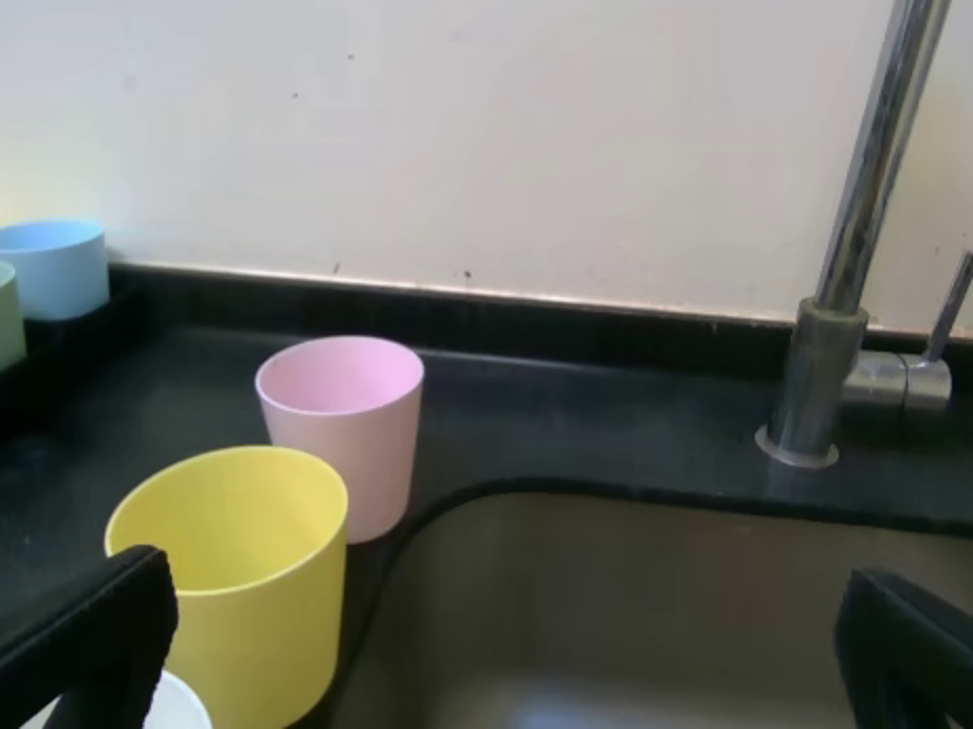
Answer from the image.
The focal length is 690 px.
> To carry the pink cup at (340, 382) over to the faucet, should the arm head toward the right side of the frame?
Yes.
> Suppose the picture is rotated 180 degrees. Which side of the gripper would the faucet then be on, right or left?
Left.
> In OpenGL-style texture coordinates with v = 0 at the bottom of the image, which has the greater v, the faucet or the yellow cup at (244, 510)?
The faucet.
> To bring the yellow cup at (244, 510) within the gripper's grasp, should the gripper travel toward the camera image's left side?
Yes.
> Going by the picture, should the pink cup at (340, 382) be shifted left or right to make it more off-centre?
Left.
